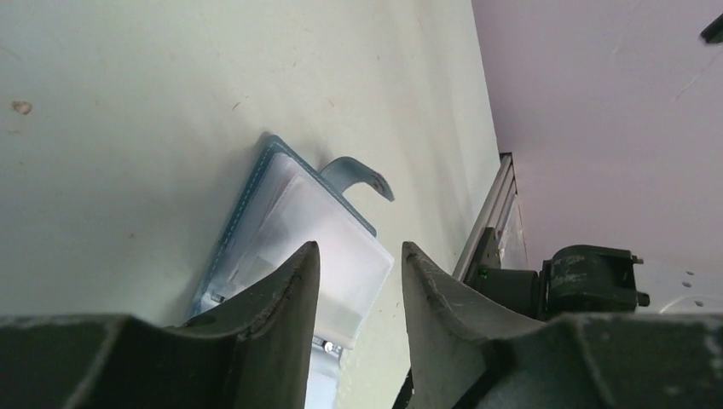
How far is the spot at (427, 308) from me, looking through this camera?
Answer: 3.3 in
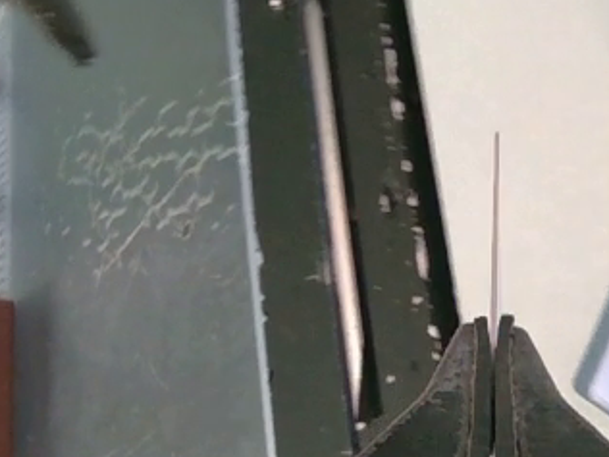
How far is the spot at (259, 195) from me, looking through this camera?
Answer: 18.9 in
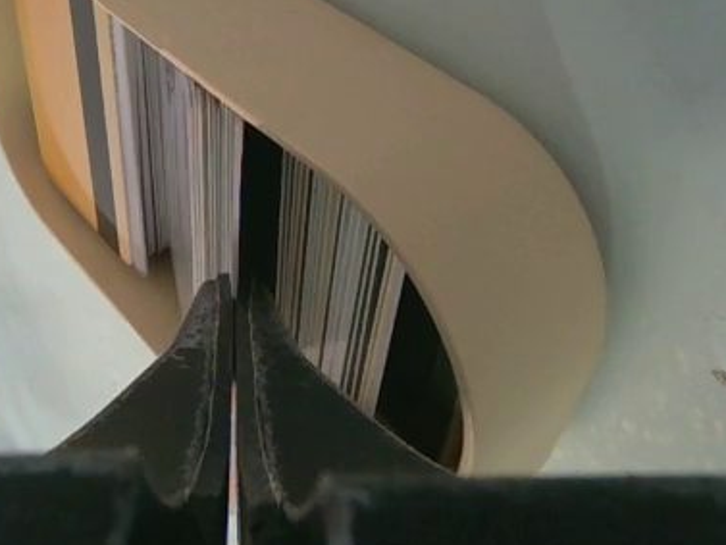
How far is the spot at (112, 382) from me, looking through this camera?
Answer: 16.8 in
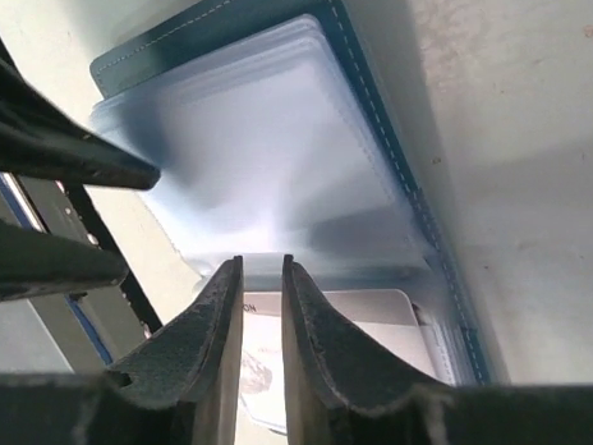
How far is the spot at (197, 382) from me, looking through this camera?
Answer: 2.8 in
